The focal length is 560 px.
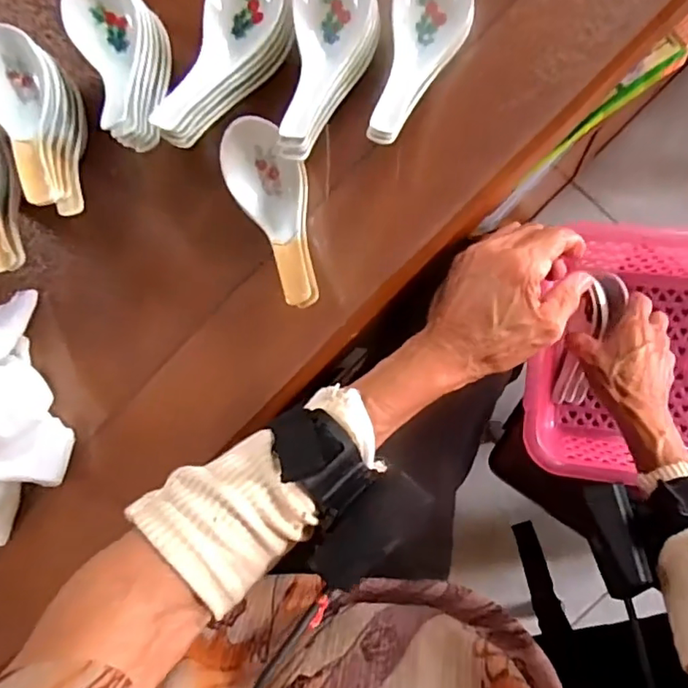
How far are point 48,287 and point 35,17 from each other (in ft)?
0.636

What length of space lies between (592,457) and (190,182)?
1.297ft

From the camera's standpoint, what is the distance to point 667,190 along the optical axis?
29.60 inches

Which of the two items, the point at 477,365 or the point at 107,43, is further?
the point at 107,43

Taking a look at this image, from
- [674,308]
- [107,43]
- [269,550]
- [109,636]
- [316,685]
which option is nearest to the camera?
[109,636]

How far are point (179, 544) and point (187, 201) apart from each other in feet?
0.725

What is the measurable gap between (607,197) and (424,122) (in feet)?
1.664

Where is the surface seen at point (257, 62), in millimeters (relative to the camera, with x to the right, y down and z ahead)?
(-51, -172, 350)

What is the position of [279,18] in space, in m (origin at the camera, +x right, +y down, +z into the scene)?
(-0.037, -0.197, 0.345)

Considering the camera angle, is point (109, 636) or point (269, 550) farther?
point (269, 550)

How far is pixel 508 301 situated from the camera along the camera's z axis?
321 mm

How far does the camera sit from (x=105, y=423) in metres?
0.410

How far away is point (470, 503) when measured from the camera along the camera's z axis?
0.840 metres

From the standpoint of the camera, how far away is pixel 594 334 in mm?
502

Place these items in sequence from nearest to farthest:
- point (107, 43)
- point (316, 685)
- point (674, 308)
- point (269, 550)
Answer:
1. point (269, 550)
2. point (316, 685)
3. point (107, 43)
4. point (674, 308)

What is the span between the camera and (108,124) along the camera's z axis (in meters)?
0.327

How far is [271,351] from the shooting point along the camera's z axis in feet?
1.268

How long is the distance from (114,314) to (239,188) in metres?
0.129

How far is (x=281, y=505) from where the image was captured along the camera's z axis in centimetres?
30.1

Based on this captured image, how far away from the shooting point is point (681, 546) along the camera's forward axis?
329mm

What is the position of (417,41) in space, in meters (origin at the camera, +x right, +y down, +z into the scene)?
(0.047, -0.187, 0.344)

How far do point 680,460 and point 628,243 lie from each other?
1.179 feet
